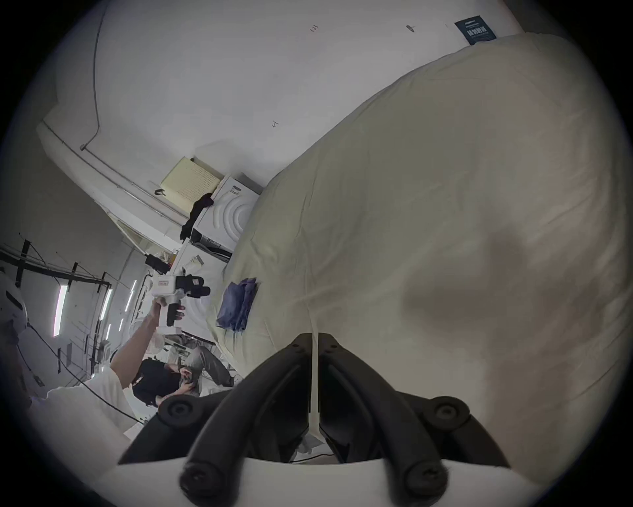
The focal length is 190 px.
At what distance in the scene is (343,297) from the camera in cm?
25.5

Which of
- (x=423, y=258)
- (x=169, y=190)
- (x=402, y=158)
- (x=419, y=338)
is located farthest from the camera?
(x=169, y=190)

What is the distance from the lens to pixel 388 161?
12.61 inches

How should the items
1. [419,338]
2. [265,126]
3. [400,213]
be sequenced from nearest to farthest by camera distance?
[419,338]
[400,213]
[265,126]

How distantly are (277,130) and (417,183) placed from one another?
114.9 centimetres

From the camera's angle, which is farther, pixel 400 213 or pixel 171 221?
pixel 171 221

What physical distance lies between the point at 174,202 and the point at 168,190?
0.171 meters

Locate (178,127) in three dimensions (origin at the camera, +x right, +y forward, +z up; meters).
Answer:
(-1.199, 1.082, 1.091)

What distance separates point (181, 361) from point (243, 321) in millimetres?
1231

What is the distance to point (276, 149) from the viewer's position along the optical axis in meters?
1.191

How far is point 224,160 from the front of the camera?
4.554ft

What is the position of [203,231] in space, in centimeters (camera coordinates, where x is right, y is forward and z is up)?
(-79.4, 116.4, 16.0)

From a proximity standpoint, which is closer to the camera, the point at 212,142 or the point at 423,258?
the point at 423,258

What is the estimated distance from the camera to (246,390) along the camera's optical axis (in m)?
0.054

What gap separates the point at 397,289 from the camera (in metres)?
0.199

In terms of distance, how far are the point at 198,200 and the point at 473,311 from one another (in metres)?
1.629

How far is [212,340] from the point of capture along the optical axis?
3.402ft

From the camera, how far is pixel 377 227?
26.6cm

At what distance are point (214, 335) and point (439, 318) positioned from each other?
2.910 feet

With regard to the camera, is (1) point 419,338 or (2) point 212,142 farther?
(2) point 212,142

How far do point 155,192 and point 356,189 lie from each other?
1.778 meters

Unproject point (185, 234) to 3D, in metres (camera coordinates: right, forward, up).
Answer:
(-1.112, 1.332, 0.161)

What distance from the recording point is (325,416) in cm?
7.7
